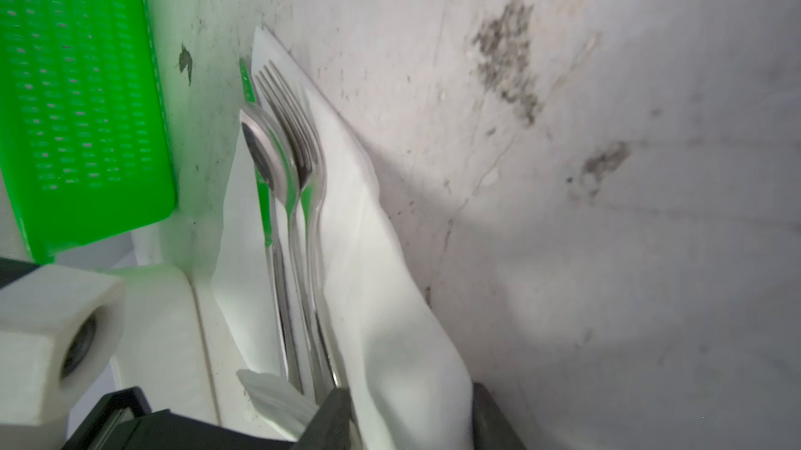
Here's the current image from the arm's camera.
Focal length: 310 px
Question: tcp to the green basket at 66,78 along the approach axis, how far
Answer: 18.8 cm

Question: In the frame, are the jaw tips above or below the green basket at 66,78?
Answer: Below

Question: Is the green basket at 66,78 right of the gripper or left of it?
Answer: Left

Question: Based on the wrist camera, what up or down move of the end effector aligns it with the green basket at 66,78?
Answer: Up by 7.9 cm

